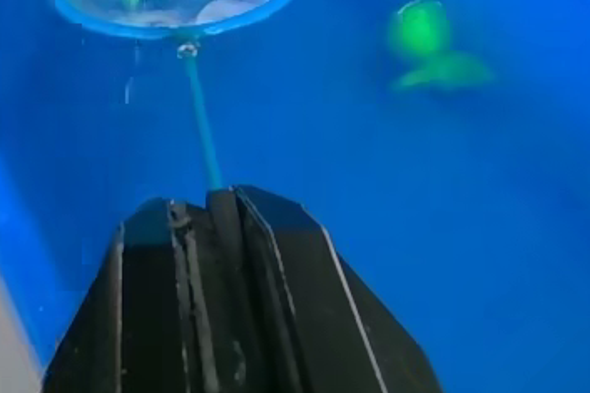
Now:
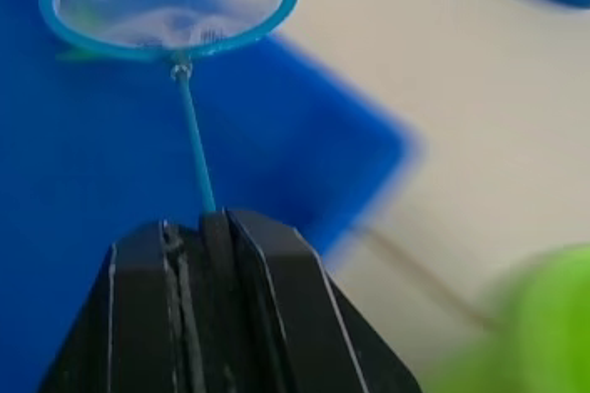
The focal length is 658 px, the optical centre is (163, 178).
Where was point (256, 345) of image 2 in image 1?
on the gripper
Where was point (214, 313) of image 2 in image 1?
on the gripper
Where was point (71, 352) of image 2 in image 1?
on the gripper
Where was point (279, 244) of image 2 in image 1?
on the gripper
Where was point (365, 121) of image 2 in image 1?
out of view
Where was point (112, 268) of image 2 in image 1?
on the gripper
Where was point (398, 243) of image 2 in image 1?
out of view
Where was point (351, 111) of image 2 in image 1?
out of view
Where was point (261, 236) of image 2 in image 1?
on the gripper
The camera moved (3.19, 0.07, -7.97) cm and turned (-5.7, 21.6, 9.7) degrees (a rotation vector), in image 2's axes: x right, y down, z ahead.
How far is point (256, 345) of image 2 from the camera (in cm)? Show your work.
In image 1: it moves with the camera, so can't triangulate
Depth ≈ 6.7 cm
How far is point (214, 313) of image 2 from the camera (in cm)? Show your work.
In image 1: it moves with the camera, so can't triangulate
Depth ≈ 7.1 cm
